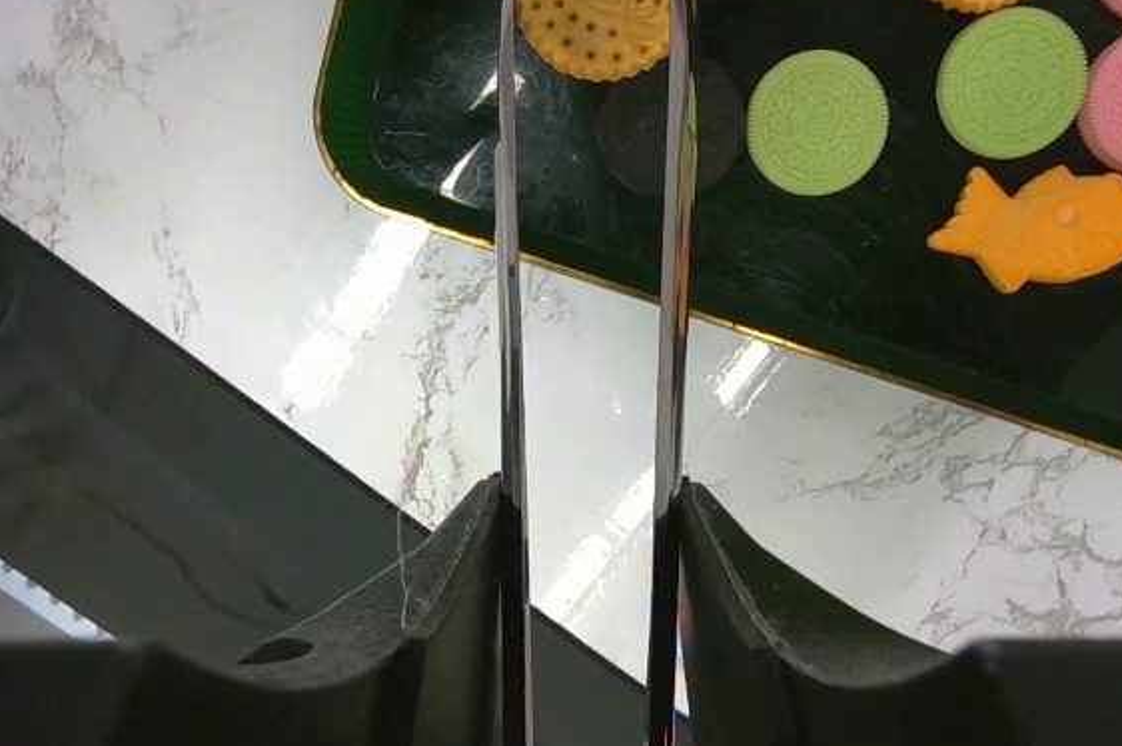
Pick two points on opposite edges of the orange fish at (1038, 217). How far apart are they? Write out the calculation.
Actual size ≈ 3.2 cm
Edges: (1037, 178), (1040, 282)
Size in pixels = √((1040 − 1037)² + (282 − 178)²) = 104 px
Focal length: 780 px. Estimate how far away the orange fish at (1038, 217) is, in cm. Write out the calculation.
Distance = focal length × actual size / size in pixels = 780 × 3.2 / 104 = 24.0 cm
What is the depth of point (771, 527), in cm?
28.6
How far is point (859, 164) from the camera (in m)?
0.25
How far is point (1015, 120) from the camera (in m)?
0.24
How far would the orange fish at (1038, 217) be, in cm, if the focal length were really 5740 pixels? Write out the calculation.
Distance = focal length × actual size / size in pixels = 5740 × 3.2 / 104 = 176.6 cm
